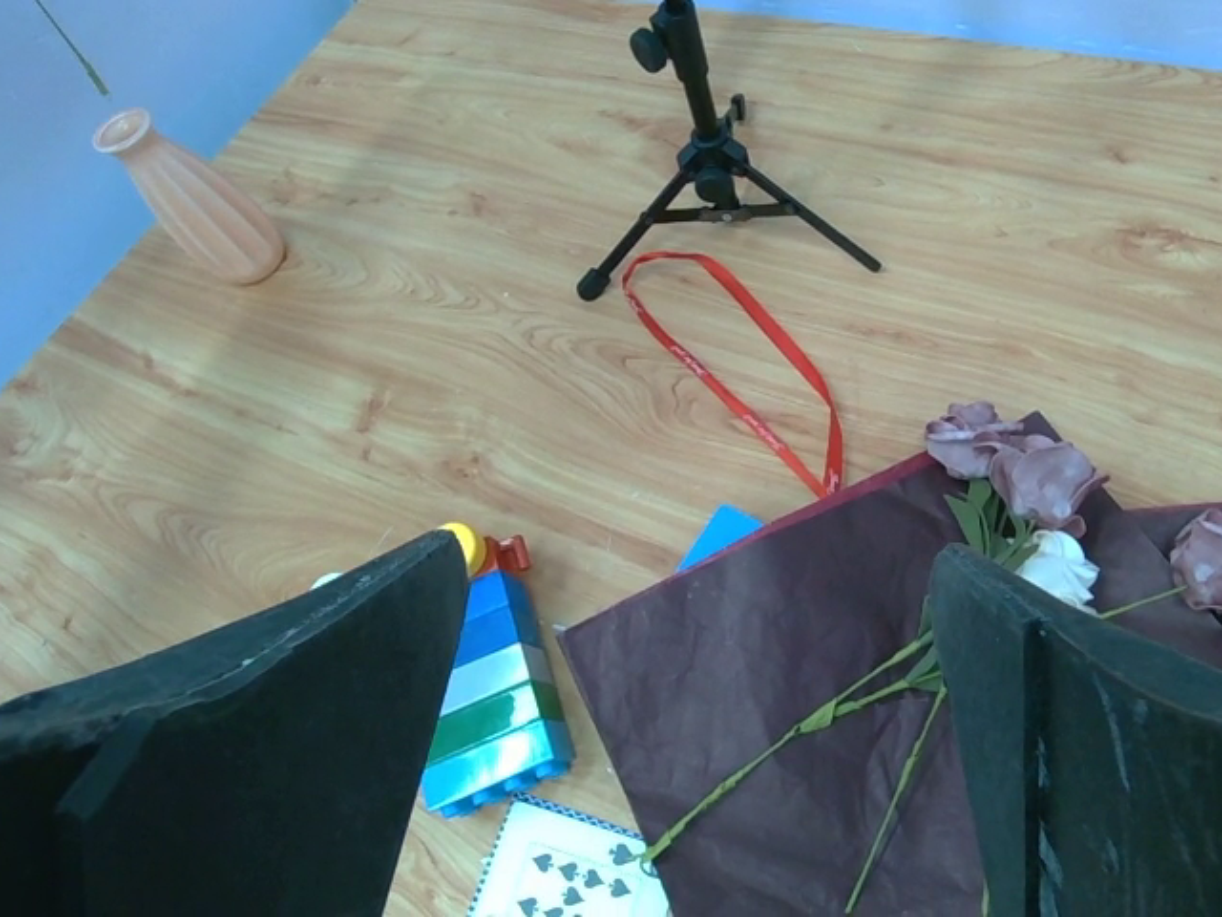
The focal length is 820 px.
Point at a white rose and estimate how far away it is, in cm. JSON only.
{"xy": [1058, 568], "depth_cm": 35.8}
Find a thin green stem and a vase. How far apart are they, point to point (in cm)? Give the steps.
Thin green stem: at (911, 759), depth ≈ 35.0 cm
Vase: at (214, 220), depth ≈ 57.1 cm
Difference across the image ≈ 52.9 cm
Depth difference = 57.1 − 35.0 = 22.1 cm
Total distance = √(difference across the image² + depth difference²) = √(52.9² + 22.1²) = 57.3 cm
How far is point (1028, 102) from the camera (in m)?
0.547
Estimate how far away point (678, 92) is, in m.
0.623
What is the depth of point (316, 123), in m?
0.701
